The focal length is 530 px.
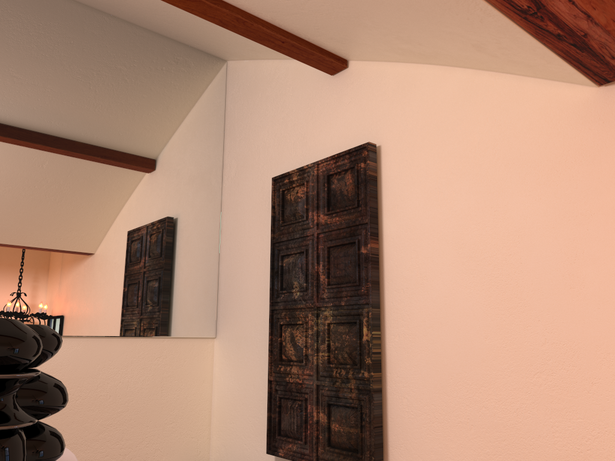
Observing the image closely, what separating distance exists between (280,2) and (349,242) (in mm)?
909

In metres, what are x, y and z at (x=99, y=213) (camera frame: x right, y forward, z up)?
(-1.01, 2.59, 0.19)

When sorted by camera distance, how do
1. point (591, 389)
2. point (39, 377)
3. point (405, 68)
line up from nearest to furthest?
point (39, 377)
point (591, 389)
point (405, 68)

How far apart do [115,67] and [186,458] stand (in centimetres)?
207

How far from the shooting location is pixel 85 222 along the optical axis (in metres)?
2.54

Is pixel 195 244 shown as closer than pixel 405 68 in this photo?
No

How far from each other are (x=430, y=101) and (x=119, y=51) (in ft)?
5.70

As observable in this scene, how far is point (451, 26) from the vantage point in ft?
4.78

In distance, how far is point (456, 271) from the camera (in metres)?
1.81

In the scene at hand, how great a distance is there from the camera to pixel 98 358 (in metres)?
2.51

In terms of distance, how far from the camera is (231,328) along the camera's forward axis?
2.82 meters

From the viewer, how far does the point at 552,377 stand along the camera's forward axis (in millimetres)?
1529

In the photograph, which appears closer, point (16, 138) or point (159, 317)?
point (16, 138)

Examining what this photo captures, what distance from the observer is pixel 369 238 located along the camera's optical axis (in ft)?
6.72

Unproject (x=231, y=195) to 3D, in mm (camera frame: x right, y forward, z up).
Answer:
(-428, 2996, 314)

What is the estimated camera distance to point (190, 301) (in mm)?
2840

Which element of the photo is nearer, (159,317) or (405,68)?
(405,68)

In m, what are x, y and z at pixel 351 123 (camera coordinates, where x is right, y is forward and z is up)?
(0.19, 2.33, 0.56)

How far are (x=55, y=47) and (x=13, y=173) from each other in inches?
27.4

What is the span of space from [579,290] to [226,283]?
6.09 feet

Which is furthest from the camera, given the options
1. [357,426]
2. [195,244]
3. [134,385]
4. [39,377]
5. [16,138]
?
[195,244]

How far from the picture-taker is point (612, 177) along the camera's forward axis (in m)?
1.47

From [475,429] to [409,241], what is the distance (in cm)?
69
